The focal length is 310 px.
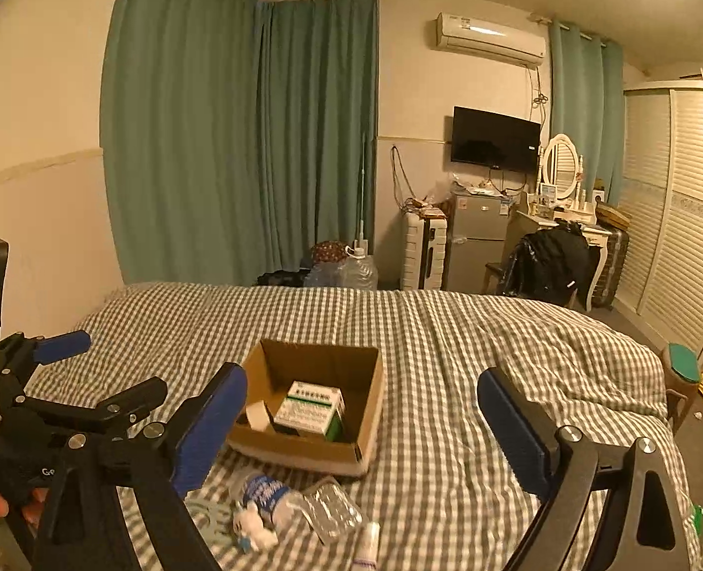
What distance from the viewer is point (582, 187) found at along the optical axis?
199.1 cm

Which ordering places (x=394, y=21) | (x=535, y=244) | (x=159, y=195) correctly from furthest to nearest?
(x=394, y=21), (x=535, y=244), (x=159, y=195)

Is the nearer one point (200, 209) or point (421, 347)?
point (421, 347)

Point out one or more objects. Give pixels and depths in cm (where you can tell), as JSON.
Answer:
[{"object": "blister pack", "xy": [333, 508], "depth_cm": 34.1}, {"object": "white tube", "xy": [366, 556]}, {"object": "green-topped stool", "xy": [683, 366]}, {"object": "blue-labelled clear packet", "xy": [263, 491]}, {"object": "green-and-white medicine box", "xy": [308, 408], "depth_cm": 40.6}, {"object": "open cardboard box", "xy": [303, 451], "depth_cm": 35.5}]

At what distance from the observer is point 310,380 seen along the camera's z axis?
55.1cm

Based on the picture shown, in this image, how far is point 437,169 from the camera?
2.201 meters

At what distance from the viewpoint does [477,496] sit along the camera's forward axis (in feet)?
1.087

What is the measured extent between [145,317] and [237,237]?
142.9 centimetres

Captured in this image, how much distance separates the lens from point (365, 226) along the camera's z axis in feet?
8.198

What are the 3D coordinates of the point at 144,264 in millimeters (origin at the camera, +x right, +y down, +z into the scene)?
(-885, -87, 1102)

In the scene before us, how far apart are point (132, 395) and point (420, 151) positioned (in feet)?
7.877

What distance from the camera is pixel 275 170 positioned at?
7.722ft

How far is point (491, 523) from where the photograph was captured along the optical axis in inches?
11.34

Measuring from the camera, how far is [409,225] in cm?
196.3

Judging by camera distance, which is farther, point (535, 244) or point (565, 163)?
point (565, 163)

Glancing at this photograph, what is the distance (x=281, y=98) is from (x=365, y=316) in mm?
2181

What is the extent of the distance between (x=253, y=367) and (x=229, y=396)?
17.38 inches

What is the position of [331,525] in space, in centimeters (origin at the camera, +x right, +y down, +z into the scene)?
(-3.0, 31.8, 31.7)
